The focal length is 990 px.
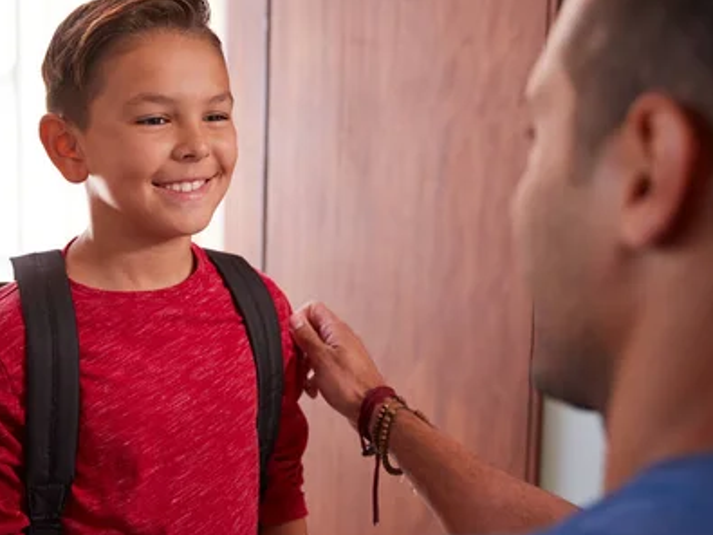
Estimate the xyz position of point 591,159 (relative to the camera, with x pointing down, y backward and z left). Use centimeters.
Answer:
(-6, -59, -14)

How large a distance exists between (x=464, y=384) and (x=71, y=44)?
1.18 metres

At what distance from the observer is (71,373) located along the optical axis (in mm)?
1093

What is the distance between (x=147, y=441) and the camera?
3.71 ft

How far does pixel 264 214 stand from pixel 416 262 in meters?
0.50

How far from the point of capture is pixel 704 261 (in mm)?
523

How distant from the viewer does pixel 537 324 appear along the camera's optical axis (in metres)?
0.68

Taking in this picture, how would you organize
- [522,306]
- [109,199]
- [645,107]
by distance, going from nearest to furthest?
[645,107] < [109,199] < [522,306]

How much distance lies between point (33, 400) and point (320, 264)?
1312 millimetres

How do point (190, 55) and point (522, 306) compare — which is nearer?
point (190, 55)

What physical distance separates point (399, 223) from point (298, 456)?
0.93m

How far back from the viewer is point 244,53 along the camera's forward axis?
2491mm

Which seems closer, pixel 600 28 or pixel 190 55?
pixel 600 28

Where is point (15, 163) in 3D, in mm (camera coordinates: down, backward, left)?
(-335, -3147, 1098)

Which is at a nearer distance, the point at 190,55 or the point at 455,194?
the point at 190,55

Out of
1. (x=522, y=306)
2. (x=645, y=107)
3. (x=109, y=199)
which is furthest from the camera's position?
(x=522, y=306)

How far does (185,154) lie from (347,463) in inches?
51.7

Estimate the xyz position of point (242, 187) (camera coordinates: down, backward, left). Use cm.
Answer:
(-20, -252, 29)

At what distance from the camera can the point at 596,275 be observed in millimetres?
590

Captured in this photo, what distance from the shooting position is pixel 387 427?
126 centimetres

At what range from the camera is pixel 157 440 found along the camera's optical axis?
1.14m

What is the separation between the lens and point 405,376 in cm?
218

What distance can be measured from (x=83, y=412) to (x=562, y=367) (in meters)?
0.65
